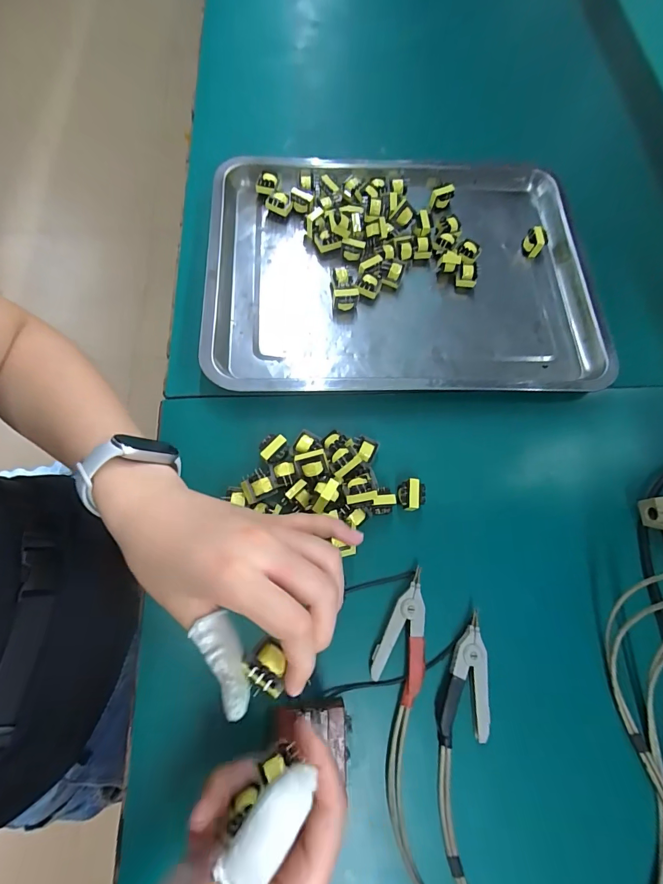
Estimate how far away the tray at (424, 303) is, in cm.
40.4
